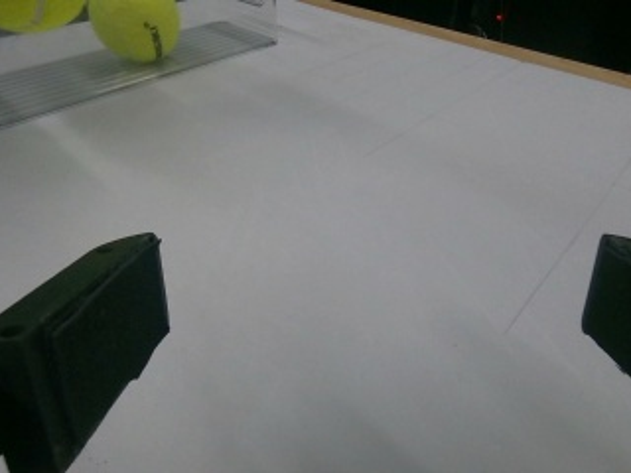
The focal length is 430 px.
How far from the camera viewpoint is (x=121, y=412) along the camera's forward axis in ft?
0.453

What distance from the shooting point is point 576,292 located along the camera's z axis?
17.1 centimetres

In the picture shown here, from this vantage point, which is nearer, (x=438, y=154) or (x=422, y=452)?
(x=422, y=452)

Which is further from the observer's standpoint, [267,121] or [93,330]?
[267,121]

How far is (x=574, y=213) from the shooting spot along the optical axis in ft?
0.687

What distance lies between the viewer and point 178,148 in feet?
0.855

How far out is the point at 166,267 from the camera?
0.612ft

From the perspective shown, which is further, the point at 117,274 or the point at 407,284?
the point at 407,284

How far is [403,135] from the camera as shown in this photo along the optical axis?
0.889 ft

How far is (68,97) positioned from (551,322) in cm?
33.5

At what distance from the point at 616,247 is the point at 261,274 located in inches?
5.16

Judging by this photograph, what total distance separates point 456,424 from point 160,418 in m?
0.093

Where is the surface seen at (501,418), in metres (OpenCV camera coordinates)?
(0.059, 0.058, 0.133)

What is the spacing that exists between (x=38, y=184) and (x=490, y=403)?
0.790 ft

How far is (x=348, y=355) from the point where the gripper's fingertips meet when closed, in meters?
0.053

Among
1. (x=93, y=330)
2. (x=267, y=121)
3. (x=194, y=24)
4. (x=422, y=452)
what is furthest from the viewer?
(x=194, y=24)

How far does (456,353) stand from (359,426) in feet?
0.146

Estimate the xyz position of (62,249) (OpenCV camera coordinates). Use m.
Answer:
(-0.113, 0.006, 0.196)

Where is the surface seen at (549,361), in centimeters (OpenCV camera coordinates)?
(8.3, 4.5, 14.8)

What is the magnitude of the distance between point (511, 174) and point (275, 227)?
137 mm

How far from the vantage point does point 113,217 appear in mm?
212

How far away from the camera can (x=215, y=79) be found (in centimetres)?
33.9

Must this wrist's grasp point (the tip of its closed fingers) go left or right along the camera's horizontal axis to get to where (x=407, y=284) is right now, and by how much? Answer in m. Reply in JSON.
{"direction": "right", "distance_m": 0.023}

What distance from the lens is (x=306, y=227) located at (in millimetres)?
204

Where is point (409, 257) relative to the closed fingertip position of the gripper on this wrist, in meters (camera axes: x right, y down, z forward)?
(0.027, 0.001, 0.077)

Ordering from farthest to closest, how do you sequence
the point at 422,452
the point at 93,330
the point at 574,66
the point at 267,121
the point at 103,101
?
the point at 574,66 → the point at 103,101 → the point at 267,121 → the point at 422,452 → the point at 93,330

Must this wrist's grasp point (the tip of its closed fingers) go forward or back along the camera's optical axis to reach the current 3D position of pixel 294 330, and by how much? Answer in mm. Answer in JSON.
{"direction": "forward", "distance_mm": 49}
